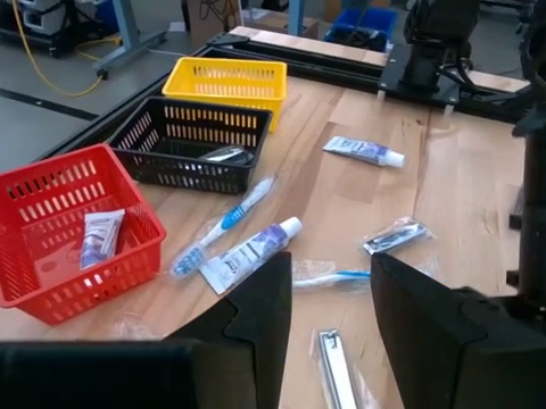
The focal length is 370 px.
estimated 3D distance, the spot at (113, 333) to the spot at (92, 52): 293 centimeters
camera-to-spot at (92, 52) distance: 272 centimeters
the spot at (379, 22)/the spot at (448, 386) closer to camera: the spot at (448, 386)
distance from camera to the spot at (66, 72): 249 centimeters
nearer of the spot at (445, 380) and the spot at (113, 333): the spot at (445, 380)
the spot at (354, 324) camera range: 30 centimeters
